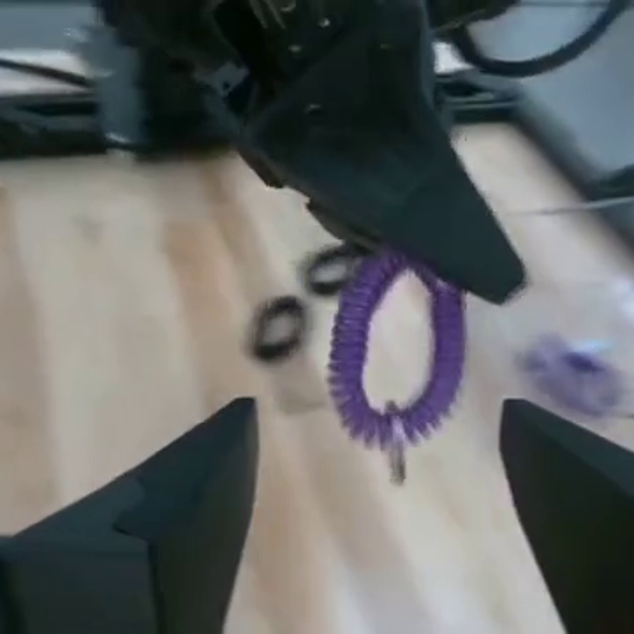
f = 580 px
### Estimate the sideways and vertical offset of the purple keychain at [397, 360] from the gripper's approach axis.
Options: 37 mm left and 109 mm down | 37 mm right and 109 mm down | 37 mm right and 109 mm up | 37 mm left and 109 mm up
37 mm right and 109 mm down

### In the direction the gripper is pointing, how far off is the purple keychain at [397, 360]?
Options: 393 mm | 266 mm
266 mm

